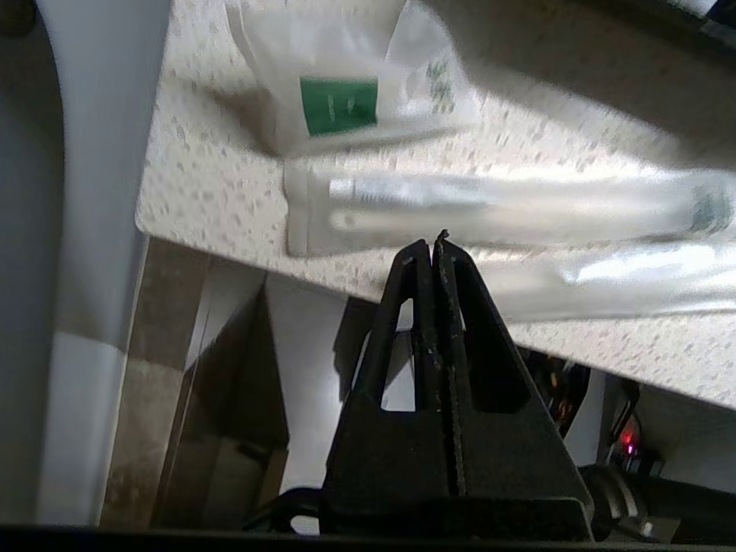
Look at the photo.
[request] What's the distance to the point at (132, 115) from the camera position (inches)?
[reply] About 17.6 inches.
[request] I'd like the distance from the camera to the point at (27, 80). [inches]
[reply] About 33.2 inches.
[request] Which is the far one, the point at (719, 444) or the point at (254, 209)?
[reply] The point at (719, 444).
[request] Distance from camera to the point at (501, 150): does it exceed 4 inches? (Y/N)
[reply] Y.
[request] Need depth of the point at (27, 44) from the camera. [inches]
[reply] About 32.3 inches.
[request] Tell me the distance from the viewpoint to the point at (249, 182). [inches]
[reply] About 9.0 inches.
